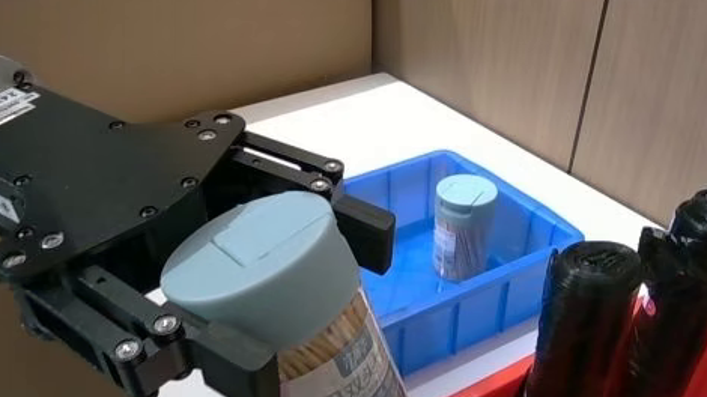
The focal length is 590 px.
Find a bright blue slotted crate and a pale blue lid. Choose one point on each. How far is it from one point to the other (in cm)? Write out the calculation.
Bright blue slotted crate: at (432, 316), depth: about 41.0 cm
Pale blue lid: at (271, 271), depth: about 13.9 cm
Gap in the image plane: about 9.8 cm
Depth gap = 41.0 - 13.9 = 27.1 cm
Distance = sqrt(gap in the image plane^2 + depth gap^2) = sqrt(9.8^2 + 27.1^2) = 28.8 cm
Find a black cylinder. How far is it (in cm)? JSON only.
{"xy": [695, 263], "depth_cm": 31.6}
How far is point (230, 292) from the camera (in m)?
0.14
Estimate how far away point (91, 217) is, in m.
0.16
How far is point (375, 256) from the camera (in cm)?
17.1
